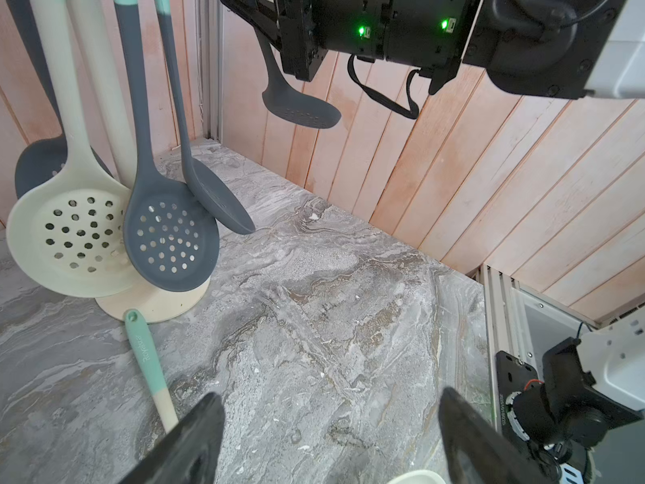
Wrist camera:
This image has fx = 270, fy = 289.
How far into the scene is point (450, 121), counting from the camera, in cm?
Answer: 50.2
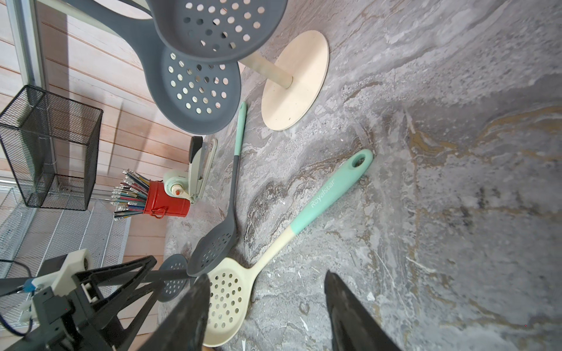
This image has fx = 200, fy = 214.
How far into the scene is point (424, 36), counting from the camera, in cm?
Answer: 15.9
